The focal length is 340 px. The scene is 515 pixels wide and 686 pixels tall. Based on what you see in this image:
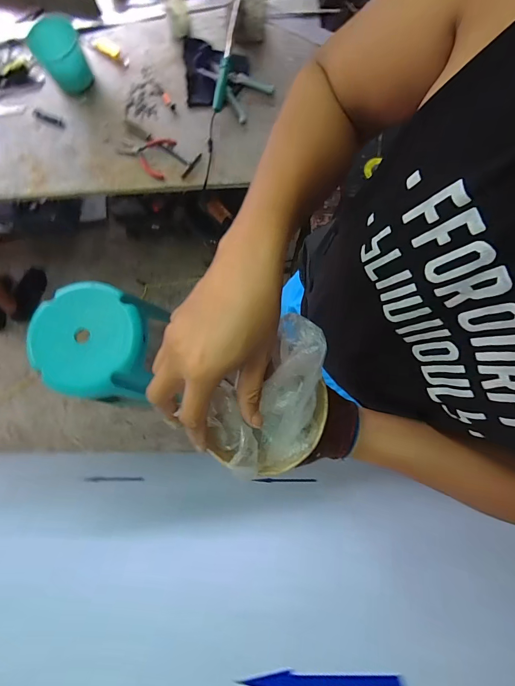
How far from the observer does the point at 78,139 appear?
82.0cm

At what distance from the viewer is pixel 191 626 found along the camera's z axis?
577 mm

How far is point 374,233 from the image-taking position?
277 mm

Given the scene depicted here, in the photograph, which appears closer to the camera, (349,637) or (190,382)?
(190,382)

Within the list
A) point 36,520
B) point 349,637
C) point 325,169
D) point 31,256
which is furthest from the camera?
point 31,256

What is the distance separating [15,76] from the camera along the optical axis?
832 mm

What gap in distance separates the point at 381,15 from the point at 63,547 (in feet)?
3.462

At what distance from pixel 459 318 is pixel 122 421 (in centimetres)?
145.7

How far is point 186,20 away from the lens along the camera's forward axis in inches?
33.51

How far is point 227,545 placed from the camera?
0.780 meters

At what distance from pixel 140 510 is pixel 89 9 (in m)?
1.380

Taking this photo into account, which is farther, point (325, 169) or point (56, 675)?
point (56, 675)

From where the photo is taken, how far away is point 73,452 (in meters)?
1.429

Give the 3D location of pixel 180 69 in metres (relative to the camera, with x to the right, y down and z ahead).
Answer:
(-0.204, -0.726, 0.838)

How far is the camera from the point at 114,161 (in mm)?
814

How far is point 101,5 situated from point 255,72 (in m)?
0.488

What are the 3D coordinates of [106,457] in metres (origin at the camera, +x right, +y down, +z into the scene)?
(-0.617, 0.456, 1.375)

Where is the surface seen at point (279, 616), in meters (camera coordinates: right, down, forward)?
(0.035, 0.474, 0.621)

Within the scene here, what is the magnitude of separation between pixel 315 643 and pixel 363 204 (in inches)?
25.94

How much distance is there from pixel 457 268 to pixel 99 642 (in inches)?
28.43

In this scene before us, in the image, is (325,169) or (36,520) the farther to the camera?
(36,520)

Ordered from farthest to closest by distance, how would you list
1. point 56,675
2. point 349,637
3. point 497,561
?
1. point 497,561
2. point 349,637
3. point 56,675

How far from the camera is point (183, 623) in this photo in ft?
1.907
